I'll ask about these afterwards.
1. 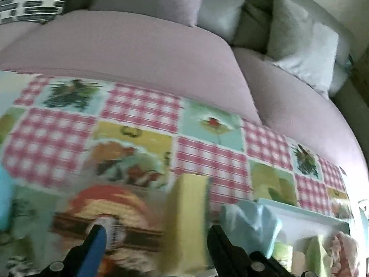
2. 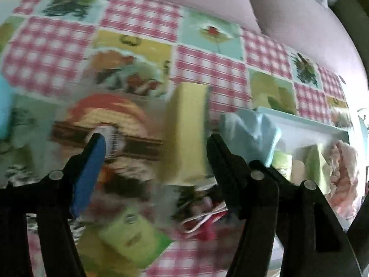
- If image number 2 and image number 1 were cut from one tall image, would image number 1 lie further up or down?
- up
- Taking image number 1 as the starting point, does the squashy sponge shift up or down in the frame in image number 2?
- up
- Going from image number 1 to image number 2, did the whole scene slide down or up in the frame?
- up
